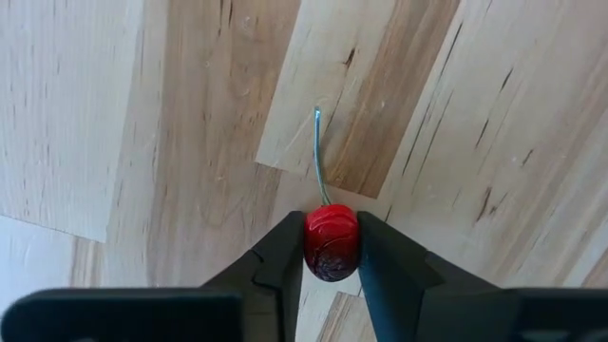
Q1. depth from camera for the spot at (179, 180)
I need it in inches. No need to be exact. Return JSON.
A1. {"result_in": 4}

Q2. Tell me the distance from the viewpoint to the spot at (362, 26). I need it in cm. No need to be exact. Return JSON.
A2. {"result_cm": 9}

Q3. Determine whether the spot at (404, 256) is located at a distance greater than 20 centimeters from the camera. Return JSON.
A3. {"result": false}

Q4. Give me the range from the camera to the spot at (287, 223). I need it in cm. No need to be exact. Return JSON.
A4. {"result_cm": 9}

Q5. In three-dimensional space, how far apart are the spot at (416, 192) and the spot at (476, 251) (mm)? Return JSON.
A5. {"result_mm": 34}

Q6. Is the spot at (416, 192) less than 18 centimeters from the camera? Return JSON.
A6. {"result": true}

